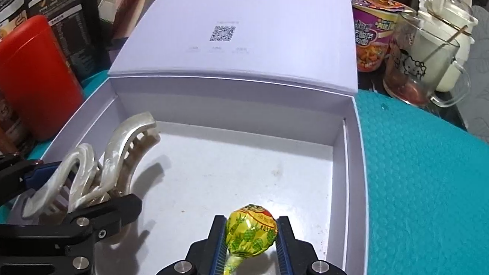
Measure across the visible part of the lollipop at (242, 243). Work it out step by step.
True span: about 2.0 cm
Edges: (225, 224), (253, 256)
Span in the image = sqrt((253 - 225)^2 + (256 - 224)^2) = 43 px
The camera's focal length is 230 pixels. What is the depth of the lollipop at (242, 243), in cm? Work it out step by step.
Depth = focal length * true span / span in the image = 230 * 2.0 / 43 = 10.7 cm
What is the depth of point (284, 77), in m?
0.155
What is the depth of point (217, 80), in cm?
16.6
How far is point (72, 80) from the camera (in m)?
0.223
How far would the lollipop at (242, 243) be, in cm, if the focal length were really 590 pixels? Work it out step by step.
Depth = focal length * true span / span in the image = 590 * 2.0 / 43 = 27.4 cm
